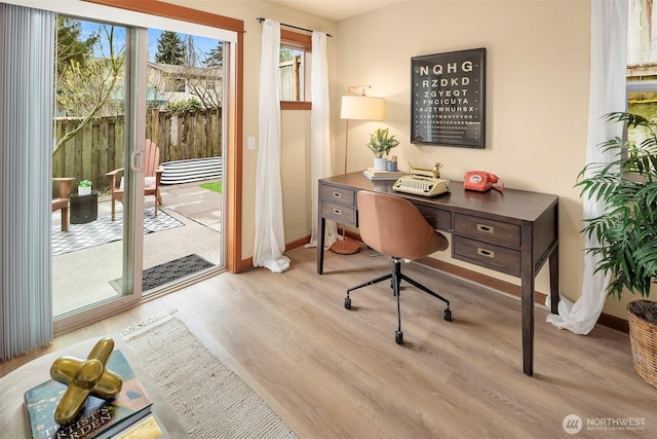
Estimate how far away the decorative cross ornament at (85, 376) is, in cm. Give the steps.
Edge pixels: (54, 412), (122, 382)
True size across the line of sight ~ 20.9 cm
Apparent size = sqrt((122 - 54)**2 + (412 - 382)**2) = 74 px
Focal length ~ 360 px
Depth = focal length * true size / apparent size = 360 * 20.9 / 74 = 101.7 cm
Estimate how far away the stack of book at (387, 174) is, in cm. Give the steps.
Edge pixels: (363, 171), (404, 175)
True size across the line of sight ~ 36.5 cm
Apparent size = sqrt((404 - 363)**2 + (175 - 171)**2) = 41 px
Depth = focal length * true size / apparent size = 360 * 36.5 / 41 = 320.5 cm
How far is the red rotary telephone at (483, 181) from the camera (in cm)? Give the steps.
Edge pixels: (463, 182), (502, 182)
True size across the line of sight ~ 28.8 cm
Apparent size = 502 - 463 = 39 px
Depth = focal length * true size / apparent size = 360 * 28.8 / 39 = 265.8 cm
